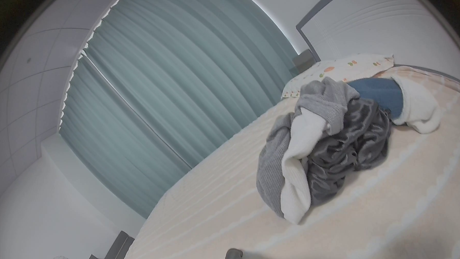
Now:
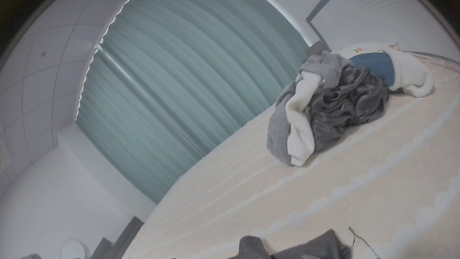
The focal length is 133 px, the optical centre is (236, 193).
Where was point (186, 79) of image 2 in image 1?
[171, 89]
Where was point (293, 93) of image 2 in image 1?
[289, 131]
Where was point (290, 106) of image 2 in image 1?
[286, 161]
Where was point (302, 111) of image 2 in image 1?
[299, 160]
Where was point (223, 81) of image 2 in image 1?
[209, 92]
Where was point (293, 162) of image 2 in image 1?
[286, 218]
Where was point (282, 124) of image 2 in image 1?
[275, 175]
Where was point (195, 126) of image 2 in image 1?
[180, 138]
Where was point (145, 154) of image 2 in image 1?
[130, 166]
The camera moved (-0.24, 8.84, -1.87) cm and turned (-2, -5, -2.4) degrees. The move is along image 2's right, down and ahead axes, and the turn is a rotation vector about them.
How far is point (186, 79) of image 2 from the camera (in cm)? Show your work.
Match in image 1: (171, 89)
Lens distortion: too large to triangulate
Depth ~ 115.0 cm
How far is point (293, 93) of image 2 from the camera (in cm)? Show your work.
Match in image 1: (289, 131)
Lens distortion: too large to triangulate
Depth ~ 21.6 cm
